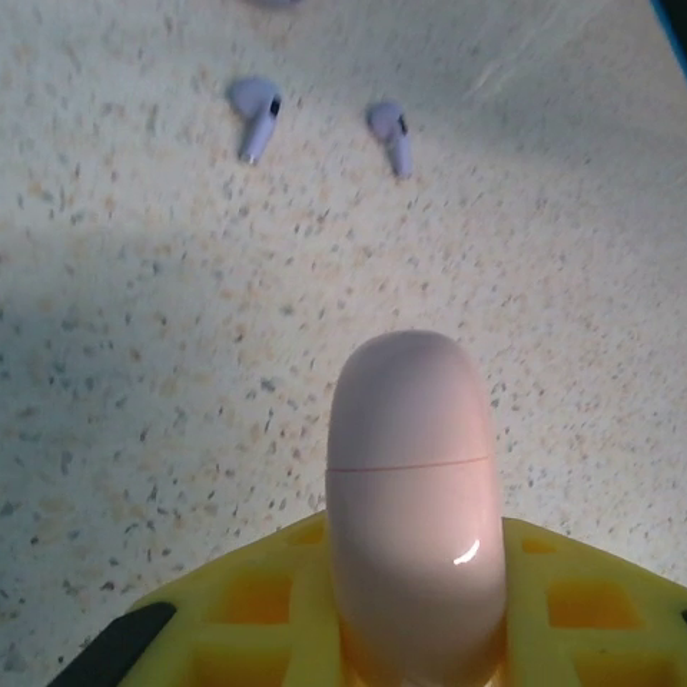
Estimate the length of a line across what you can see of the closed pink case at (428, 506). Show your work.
Real span ≈ 2.1 cm
Endpoints: (328, 517), (498, 500)
Apparent span = √((498 - 328)² + (517 - 500)²) = 171 px
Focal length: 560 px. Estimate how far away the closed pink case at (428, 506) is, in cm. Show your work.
Distance from the camera = focal length · real span / apparent span = 560 · 2.1 / 171 = 6.9 cm
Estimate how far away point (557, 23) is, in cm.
41.1
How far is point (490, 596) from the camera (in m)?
0.065
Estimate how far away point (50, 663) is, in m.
0.113
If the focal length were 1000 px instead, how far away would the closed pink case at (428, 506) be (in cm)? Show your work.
Distance from the camera = focal length · real span / apparent span = 1000 · 2.1 / 171 = 12.3 cm
